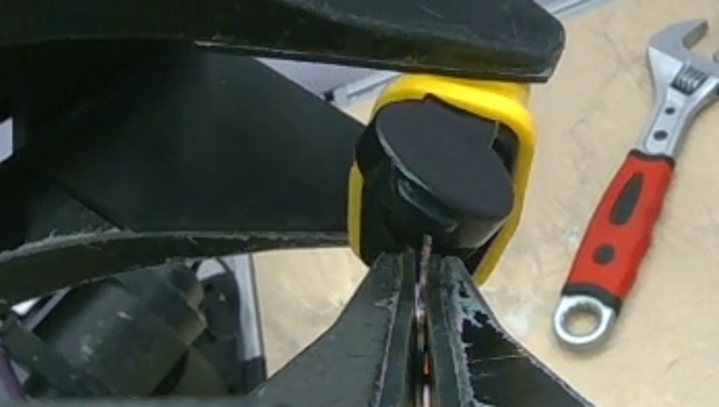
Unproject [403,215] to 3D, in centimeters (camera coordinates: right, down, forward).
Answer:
(0.7, 0.2, 13.0)

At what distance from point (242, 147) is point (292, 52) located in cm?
5.2

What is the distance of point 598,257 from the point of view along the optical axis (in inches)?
19.49

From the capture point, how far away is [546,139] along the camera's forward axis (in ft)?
1.91

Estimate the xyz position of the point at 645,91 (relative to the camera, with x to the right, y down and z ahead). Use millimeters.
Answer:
(190, -74, 578)

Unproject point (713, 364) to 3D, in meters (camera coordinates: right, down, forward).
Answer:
(0.180, 0.082, 0.448)

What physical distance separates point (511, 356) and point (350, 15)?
0.211ft

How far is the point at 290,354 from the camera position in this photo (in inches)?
21.68

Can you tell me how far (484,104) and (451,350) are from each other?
0.185 feet

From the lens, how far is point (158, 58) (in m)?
0.20

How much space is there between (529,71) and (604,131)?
0.44m

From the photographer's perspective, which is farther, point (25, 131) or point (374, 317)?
point (25, 131)

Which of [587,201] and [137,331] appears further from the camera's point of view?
[587,201]

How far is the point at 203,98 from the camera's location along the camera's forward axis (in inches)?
7.66

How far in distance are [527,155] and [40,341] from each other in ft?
1.06

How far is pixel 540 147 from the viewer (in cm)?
58.2

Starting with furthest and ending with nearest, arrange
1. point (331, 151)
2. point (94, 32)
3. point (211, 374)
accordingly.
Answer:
point (211, 374) → point (331, 151) → point (94, 32)

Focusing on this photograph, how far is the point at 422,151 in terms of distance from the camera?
0.431ft

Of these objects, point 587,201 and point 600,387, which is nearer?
point 600,387

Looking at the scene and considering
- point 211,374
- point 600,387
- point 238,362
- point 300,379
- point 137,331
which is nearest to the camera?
point 300,379

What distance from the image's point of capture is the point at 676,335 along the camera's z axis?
465 mm

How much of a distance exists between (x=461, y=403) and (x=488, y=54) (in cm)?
7.8

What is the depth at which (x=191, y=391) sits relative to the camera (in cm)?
49.3
